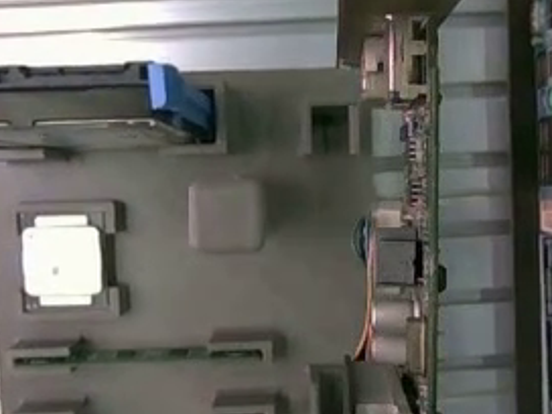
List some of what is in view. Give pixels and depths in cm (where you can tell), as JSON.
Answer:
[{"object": "holder", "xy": [169, 313], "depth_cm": 46.4}, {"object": "gpu", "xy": [400, 376]}]

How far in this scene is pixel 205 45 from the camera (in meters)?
0.465

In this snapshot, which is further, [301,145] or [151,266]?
[151,266]

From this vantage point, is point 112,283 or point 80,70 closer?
point 80,70

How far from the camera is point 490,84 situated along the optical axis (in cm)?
45.5

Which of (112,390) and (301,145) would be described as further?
(112,390)

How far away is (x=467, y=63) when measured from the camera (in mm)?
456

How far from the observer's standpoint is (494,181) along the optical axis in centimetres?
45.7

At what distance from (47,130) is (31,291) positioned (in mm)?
145

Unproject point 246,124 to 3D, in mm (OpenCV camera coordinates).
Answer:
(-16, -46, 459)

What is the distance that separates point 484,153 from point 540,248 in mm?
64

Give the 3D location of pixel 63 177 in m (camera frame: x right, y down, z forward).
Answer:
(-0.118, -0.016, 0.463)

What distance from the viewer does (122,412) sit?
46.5 cm

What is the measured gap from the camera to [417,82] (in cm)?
14.4

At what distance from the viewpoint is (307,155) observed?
18.05 inches

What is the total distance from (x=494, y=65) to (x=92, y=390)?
297 mm

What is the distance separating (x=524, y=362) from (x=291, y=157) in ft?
0.585

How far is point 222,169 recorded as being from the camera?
46.0 centimetres
